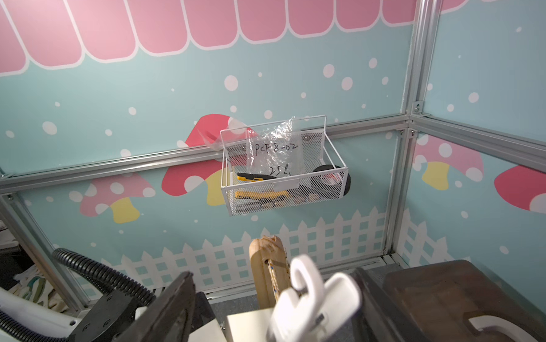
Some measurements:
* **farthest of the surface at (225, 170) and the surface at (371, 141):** The surface at (371, 141)
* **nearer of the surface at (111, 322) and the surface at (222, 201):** The surface at (111, 322)
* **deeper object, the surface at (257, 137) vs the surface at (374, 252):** The surface at (374, 252)
